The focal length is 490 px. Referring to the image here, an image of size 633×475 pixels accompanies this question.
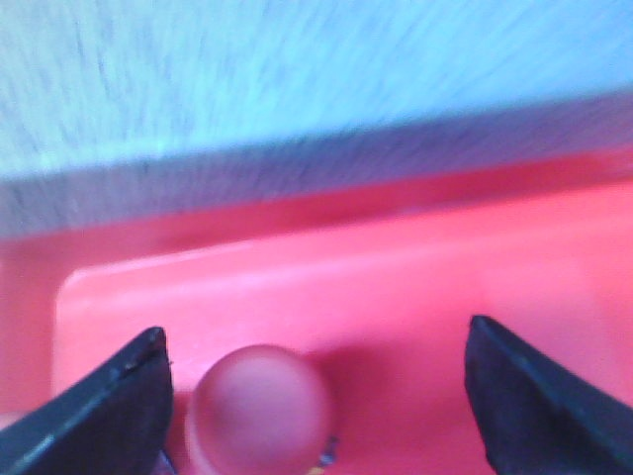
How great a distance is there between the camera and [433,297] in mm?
210

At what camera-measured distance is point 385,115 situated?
134mm

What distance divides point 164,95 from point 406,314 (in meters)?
0.131

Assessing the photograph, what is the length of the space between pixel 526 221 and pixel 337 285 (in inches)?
3.55

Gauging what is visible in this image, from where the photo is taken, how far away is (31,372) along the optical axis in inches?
7.85

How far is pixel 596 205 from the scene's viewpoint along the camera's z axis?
0.222 meters

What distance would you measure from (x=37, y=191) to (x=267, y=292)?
0.330 ft

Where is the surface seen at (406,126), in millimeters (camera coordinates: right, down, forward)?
(26, -28, 138)

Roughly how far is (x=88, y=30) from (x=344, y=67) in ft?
0.249

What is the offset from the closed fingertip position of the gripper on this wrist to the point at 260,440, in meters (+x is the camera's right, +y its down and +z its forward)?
(-0.016, 0.023, 0.009)

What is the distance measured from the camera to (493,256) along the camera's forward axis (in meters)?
0.215

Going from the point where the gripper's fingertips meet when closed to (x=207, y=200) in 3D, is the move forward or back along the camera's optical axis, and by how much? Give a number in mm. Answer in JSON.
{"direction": "forward", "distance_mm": 44}

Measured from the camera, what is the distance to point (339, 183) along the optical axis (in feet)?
0.540

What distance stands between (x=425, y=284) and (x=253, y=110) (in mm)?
116

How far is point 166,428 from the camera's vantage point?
0.358 ft

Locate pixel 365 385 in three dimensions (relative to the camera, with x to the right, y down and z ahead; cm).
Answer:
(2.1, 6.5, 19.8)

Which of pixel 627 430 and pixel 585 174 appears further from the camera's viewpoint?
pixel 585 174

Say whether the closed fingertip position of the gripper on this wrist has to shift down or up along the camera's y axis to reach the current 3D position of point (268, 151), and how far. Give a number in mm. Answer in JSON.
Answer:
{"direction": "up", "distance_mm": 53}

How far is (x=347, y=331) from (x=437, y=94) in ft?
0.359

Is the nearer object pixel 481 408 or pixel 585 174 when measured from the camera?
pixel 481 408

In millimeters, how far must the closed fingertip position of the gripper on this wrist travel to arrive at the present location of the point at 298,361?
18

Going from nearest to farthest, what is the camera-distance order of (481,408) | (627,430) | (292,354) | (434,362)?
(627,430) → (481,408) → (292,354) → (434,362)

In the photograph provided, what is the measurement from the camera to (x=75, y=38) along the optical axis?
143 mm

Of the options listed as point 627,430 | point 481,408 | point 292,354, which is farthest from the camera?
point 292,354

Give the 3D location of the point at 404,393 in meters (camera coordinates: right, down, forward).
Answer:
(0.036, 0.067, 0.197)

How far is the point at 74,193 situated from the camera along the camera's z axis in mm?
145

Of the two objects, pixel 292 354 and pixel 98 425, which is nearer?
pixel 98 425
